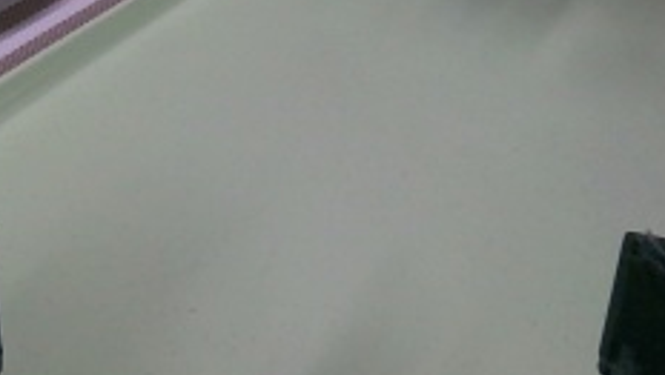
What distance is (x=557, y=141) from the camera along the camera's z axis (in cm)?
25.8

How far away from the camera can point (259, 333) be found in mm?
173

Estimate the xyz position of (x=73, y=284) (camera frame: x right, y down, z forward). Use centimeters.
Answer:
(-7.4, 2.8, 16.8)

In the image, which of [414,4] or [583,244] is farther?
[414,4]

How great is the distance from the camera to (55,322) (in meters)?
0.159

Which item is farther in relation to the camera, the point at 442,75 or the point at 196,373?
the point at 442,75

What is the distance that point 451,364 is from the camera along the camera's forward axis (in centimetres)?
18.1

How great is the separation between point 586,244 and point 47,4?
228mm

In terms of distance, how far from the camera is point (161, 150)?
0.208m

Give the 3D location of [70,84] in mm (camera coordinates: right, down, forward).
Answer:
(-96, -38, 218)

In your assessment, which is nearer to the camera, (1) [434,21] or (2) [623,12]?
(1) [434,21]

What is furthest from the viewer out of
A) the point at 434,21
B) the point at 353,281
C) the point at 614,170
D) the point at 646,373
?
the point at 434,21

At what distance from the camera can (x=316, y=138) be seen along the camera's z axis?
0.229 metres

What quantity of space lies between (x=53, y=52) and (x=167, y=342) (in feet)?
0.382

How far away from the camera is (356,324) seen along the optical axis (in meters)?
0.182

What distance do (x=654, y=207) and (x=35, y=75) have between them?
8.99 inches

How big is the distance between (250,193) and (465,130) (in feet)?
0.304

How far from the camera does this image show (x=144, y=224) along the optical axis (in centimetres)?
18.7

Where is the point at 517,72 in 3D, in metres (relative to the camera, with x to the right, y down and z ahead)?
(0.078, -0.049, 0.283)

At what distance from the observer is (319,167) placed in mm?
220

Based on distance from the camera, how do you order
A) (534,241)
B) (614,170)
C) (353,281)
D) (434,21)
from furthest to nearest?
(434,21), (614,170), (534,241), (353,281)
